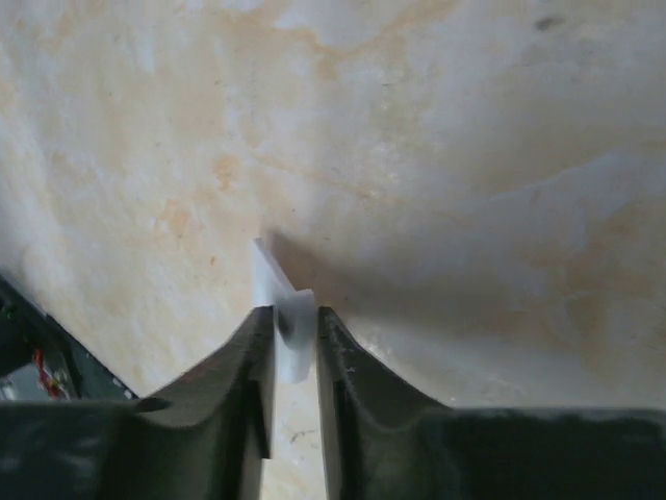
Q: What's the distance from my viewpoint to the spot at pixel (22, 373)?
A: About 519 mm.
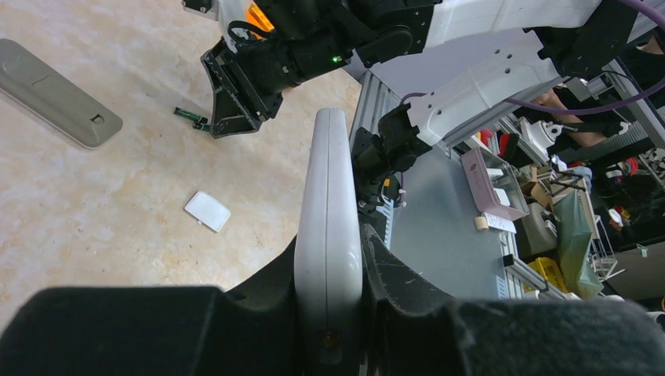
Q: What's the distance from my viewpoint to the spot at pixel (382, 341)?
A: About 78 mm.
